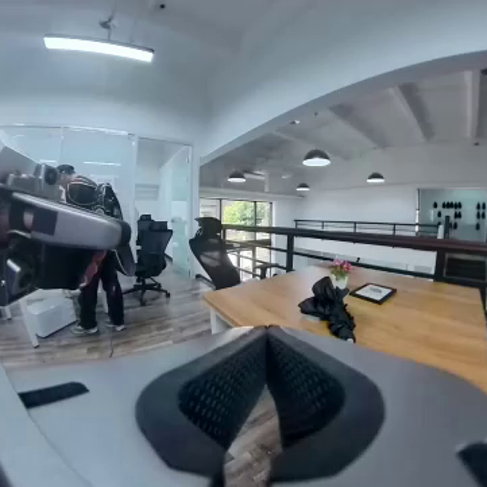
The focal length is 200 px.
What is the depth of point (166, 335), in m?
1.693
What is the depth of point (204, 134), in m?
3.345
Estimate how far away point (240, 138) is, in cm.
256.4
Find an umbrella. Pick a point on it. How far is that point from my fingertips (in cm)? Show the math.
Where the fingertips would meet: at (256, 324), depth ≈ 10.7 cm
Umbrella: at (331, 308), depth ≈ 63.0 cm
Ahead = object depth − fingertip depth = 63.0 − 10.7 = 52.3 cm
Right of the fingertips ≈ 21.2 cm
Down from the fingertips ≈ 20.9 cm
Total distance = √(ahead² + right² + down²) = √(52.3² + 21.2² + 20.9²) = 60.2 cm
